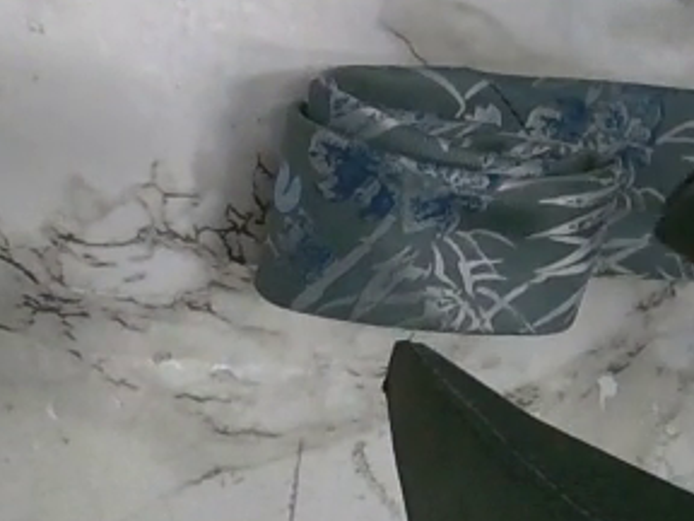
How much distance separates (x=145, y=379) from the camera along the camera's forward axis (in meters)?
0.216

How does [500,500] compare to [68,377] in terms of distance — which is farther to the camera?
[68,377]

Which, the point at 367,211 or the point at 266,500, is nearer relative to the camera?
the point at 367,211

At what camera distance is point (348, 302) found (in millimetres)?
204

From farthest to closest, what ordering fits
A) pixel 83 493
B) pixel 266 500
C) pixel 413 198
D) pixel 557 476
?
pixel 266 500
pixel 83 493
pixel 413 198
pixel 557 476

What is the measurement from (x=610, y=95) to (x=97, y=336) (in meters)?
0.137

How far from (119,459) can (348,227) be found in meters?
0.079

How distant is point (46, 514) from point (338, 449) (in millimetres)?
75

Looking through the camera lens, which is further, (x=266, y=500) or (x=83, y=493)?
(x=266, y=500)

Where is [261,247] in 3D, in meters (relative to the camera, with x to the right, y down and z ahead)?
(-0.020, -0.003, 0.222)

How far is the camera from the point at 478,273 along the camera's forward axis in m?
0.204

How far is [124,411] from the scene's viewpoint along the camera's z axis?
8.50 inches

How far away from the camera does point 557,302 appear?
0.212 metres

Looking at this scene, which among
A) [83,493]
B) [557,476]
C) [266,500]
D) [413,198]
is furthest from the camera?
[266,500]

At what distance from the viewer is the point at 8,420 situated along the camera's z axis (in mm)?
204

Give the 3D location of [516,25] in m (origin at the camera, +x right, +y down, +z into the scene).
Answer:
(0.041, -0.058, 0.240)

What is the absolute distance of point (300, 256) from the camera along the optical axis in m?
0.201

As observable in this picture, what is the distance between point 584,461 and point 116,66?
0.446ft

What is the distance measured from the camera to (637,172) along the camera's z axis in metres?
0.249

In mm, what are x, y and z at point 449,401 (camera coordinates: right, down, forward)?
(12, 17, 120)

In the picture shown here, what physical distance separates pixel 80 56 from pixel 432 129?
7.5 centimetres

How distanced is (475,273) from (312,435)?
0.213ft

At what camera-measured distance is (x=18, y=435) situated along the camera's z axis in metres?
0.205
